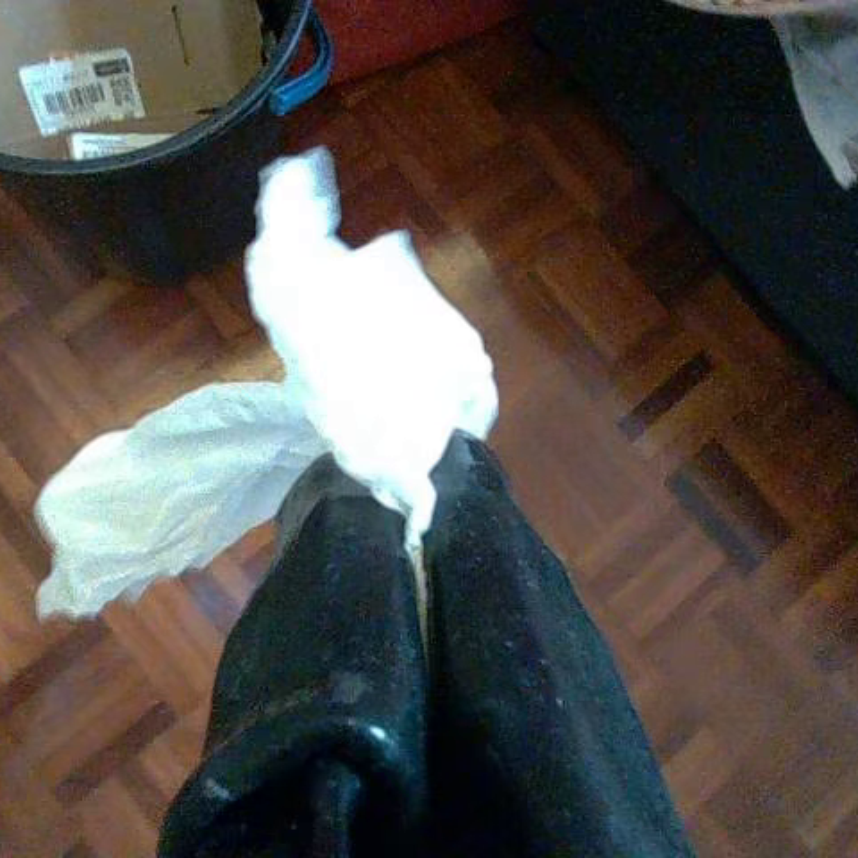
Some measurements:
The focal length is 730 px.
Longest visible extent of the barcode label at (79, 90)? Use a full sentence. The maximum extent of the barcode label at (79, 90) is roughly 3.2 inches.
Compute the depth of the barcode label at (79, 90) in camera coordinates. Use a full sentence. Relative to the camera, the barcode label at (79, 90) sits at a depth of 22.7 inches.
